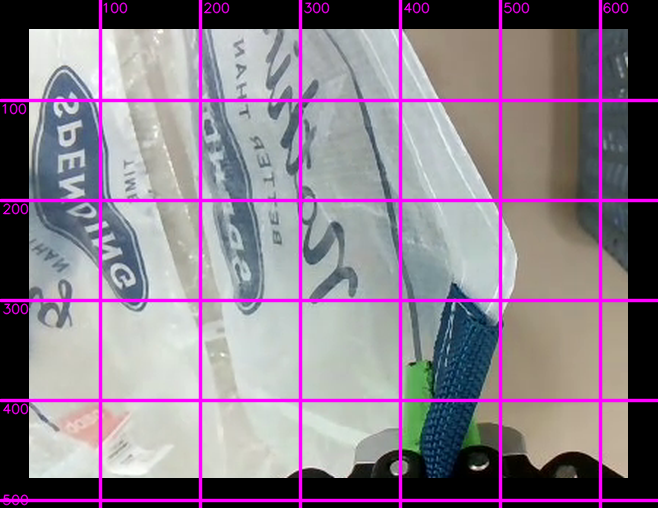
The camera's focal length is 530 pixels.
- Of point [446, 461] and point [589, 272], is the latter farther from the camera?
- Yes.
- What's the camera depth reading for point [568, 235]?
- 30 cm.
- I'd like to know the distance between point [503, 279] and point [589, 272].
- 22 cm.
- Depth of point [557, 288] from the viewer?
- 31 cm.
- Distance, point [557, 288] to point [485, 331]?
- 22 cm.
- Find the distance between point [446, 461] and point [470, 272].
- 4 cm.
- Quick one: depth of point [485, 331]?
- 11 cm.
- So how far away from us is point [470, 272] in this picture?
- 12 cm.
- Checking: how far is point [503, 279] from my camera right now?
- 11 cm.
